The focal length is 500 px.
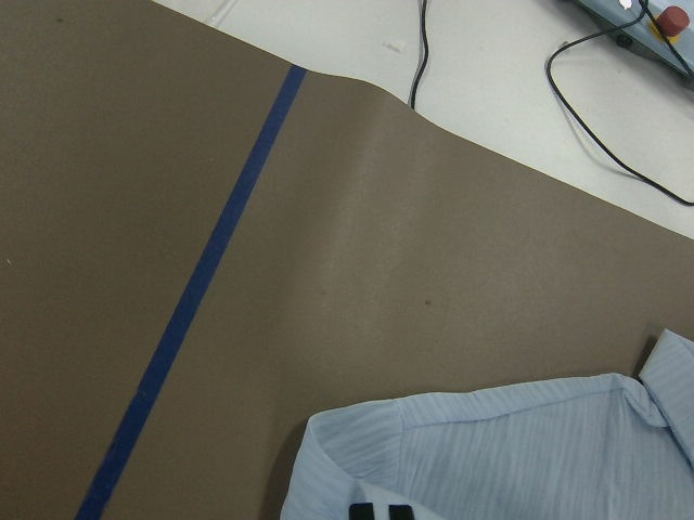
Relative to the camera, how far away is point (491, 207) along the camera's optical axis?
1.043ft

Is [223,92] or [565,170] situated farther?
[565,170]

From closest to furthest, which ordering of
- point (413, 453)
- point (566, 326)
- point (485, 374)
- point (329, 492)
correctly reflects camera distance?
point (329, 492), point (413, 453), point (485, 374), point (566, 326)

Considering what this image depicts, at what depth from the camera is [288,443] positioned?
0.799 feet

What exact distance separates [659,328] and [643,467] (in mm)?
87

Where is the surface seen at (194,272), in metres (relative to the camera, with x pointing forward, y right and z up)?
(0.260, -0.079, -0.005)

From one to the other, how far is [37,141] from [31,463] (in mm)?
159

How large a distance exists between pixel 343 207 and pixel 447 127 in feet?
0.703

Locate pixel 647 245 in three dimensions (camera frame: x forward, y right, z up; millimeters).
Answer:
(338, 202, 12)

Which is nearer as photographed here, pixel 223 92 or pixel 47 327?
pixel 47 327

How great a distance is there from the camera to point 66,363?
0.231 metres

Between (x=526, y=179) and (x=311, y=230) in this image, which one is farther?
(x=526, y=179)

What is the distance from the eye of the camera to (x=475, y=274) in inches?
11.79

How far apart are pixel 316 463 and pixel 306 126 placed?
0.624 feet

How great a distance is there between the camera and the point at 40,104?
0.882ft

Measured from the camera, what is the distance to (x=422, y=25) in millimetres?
494

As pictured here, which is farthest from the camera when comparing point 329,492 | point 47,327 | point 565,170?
point 565,170

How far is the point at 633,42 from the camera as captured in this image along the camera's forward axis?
54.4 centimetres

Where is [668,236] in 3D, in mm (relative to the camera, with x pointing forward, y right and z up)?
(344, 220, 18)

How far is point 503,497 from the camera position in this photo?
10.21 inches

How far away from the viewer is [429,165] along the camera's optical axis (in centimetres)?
31.7

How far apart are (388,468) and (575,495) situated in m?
0.106

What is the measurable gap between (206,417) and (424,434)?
10.9 centimetres
